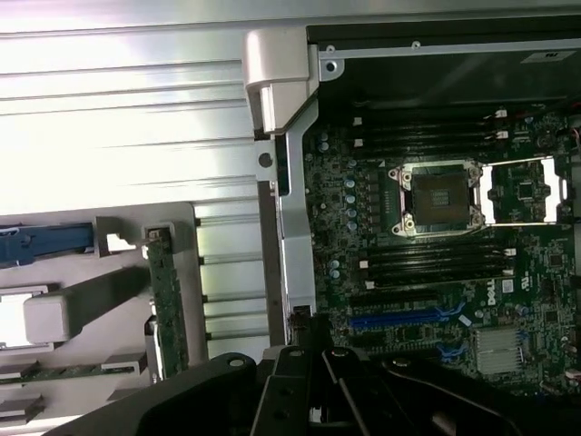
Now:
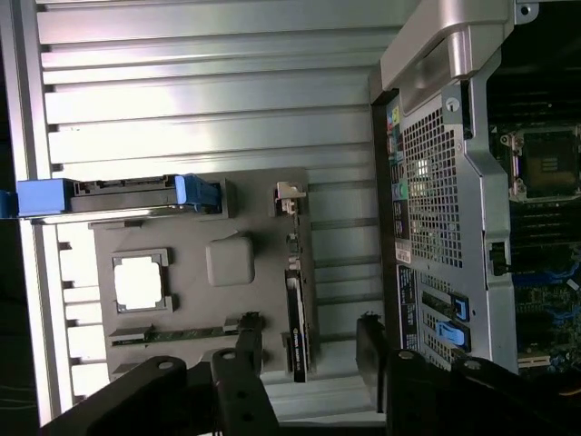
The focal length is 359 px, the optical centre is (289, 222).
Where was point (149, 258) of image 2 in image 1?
[29, 295]
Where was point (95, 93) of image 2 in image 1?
out of view
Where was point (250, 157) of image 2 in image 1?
[136, 192]
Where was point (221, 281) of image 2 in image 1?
[36, 338]
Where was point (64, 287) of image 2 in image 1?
out of view
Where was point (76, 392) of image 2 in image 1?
out of view
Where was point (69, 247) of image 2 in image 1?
out of view
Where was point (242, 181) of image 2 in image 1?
[128, 216]
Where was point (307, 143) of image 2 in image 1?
[194, 177]
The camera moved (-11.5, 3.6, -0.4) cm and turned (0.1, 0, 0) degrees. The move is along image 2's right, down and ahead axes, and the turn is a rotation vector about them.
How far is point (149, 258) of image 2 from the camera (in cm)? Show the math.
In image 1: (29, 295)
Lens distortion: small
Without the rotation = (29, 295) rotated by (-0.1, 0, 0) degrees = (29, 296)
Disparity in x = 29 - 149 = -120 px
Pixels from centre = 29 - 289 = -260 px
Depth = (focal length × move right - pixels from centre × move ahead) / disparity = (359 × (-11.5) - (-260) × (-0.4)) / (-120) = (-4128.5 - 104) / (-120) = -4232.5 / (-120) = 35.3 cm
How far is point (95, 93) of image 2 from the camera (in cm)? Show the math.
In image 1: out of view, so can't triangulate
Estimated depth ≈ 36.1 cm
